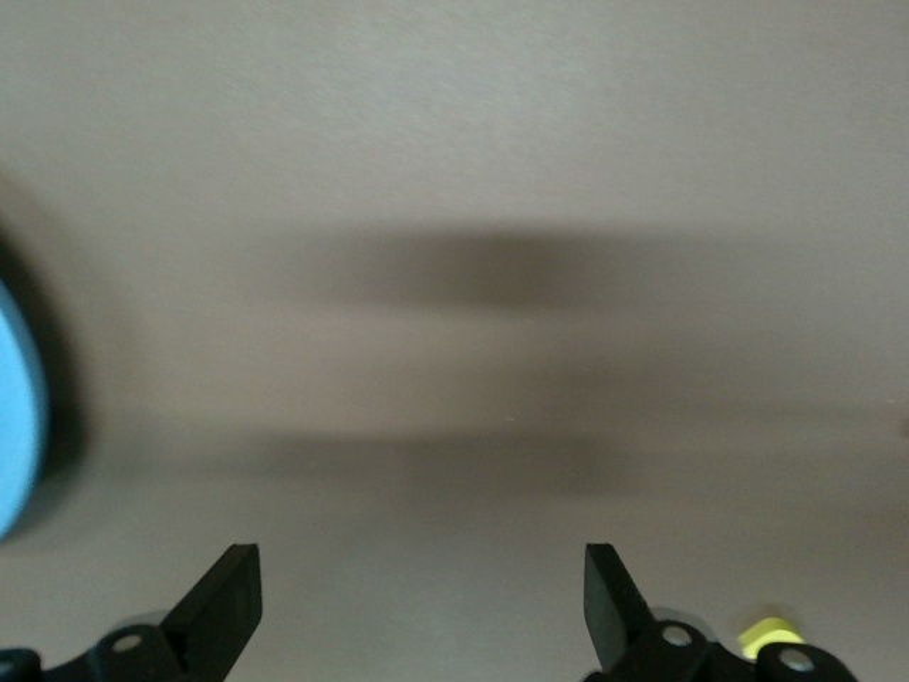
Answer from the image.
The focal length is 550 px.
How far must I push the gripper forward so the fingertips line up with the blue plate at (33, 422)? (in centimetres) Leave out the unit.
5.2

Which way should you move, and how far in each direction, so you point directly at the blue plate? (in centimetres) Leave out the unit. Use signs: + is left and down.
[15.7, -2.8]

